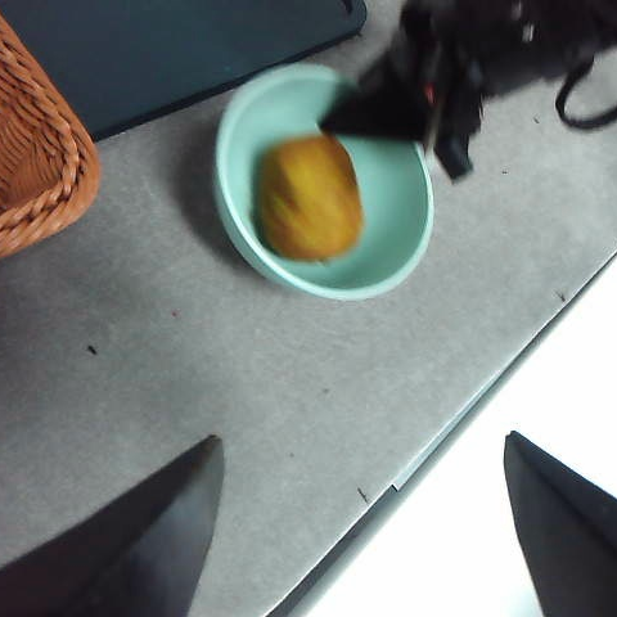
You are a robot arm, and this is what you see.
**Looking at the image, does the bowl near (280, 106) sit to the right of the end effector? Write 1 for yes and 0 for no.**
0

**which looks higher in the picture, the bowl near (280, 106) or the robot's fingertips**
the bowl near (280, 106)

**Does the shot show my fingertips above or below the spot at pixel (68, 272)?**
below

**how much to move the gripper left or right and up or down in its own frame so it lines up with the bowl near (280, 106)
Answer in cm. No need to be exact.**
left by 5 centimetres; up by 6 centimetres

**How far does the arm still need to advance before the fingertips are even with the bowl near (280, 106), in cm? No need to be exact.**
24 centimetres

